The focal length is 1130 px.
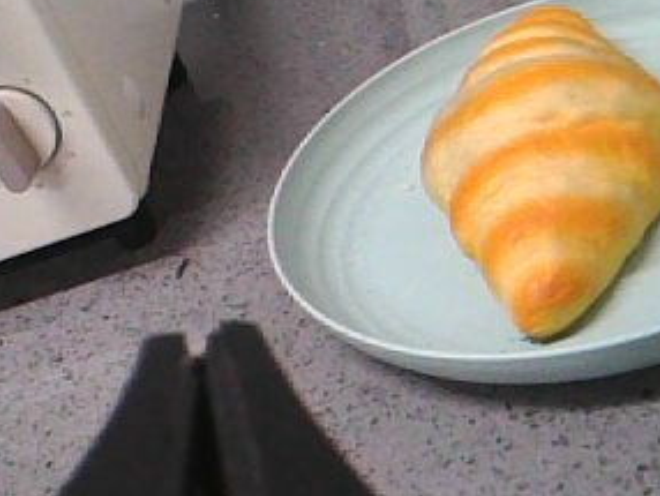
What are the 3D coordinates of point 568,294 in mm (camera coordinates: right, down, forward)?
(65, 12, 324)

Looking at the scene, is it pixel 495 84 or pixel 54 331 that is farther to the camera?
pixel 54 331

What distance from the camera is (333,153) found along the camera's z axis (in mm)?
431

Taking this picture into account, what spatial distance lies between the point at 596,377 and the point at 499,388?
2.6 cm

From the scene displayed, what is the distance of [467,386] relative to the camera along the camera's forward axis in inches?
13.14

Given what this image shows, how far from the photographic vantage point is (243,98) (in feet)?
1.783

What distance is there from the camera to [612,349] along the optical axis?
29.4 centimetres

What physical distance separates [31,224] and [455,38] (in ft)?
0.606

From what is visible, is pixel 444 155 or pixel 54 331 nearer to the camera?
pixel 444 155

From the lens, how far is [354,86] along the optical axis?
0.511m

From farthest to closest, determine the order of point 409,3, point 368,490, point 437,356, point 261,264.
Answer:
point 409,3, point 261,264, point 437,356, point 368,490

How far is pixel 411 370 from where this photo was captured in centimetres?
34.7

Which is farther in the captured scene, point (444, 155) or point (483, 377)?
point (444, 155)

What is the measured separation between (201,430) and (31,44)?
0.323 metres

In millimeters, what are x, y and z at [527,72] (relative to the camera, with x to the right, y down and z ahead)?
(61, -54, 355)

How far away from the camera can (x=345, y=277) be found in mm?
385

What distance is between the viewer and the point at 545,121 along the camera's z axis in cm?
34.3

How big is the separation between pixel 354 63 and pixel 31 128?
0.178 metres

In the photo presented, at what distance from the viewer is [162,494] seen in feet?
0.272

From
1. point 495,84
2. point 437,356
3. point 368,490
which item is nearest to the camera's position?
point 368,490

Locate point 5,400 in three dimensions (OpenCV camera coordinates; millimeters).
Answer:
(-118, 55, 412)

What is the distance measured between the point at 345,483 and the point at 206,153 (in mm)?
433

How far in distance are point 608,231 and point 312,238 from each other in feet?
0.355
